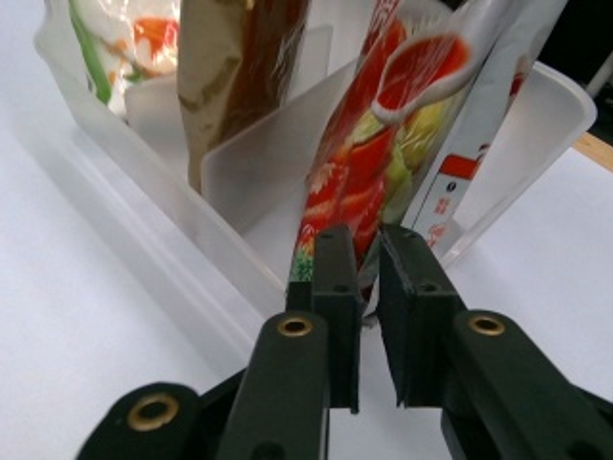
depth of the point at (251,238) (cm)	21.1
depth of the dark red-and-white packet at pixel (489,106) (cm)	11.1
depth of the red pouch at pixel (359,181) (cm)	12.0
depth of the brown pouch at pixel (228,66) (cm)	13.3
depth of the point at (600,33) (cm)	152.4
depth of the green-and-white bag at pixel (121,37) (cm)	20.3
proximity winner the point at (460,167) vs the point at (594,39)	point at (460,167)
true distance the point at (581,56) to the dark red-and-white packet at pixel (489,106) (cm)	198.0
